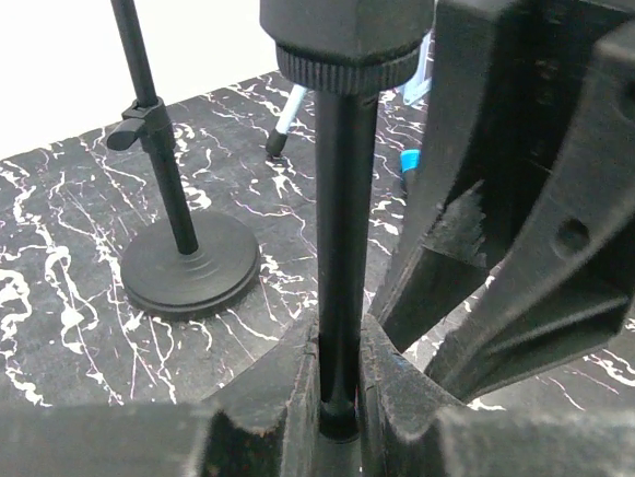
Please tell me the depth of the thin black mic mount at (345, 218) as seen from the camera. Report lengths in mm. Roughly is fine. Reply in plain English. Around 84 millimeters.
Give the lateral move that would center the gripper on the thin black mic mount at (345, 218). Report lengths in mm. Roughly is fine. Reply in plain English. From here, 2 millimeters right.
